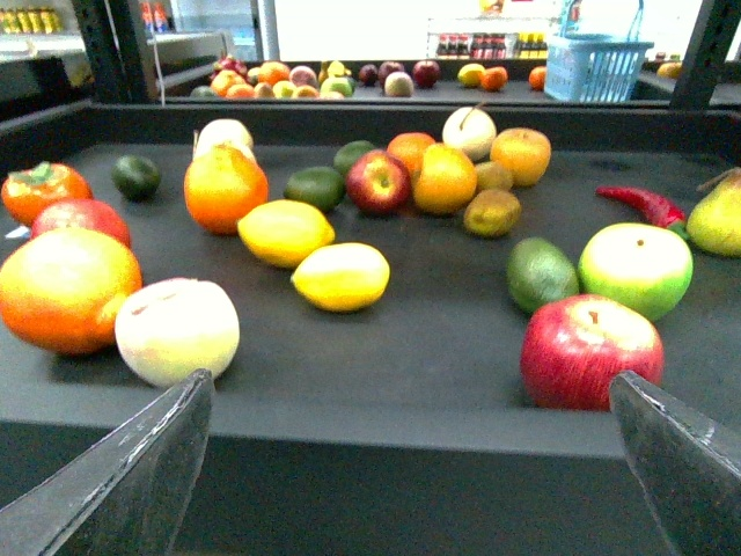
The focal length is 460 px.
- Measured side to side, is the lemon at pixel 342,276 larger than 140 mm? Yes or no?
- no
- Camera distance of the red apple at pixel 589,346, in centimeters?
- about 25.1 cm
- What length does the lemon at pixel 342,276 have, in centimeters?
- about 8.5 cm
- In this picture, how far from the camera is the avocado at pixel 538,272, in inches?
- about 15.0 in
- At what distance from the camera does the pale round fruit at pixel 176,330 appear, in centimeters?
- about 28.2 cm
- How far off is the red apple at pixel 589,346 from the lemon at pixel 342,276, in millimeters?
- about 199 mm
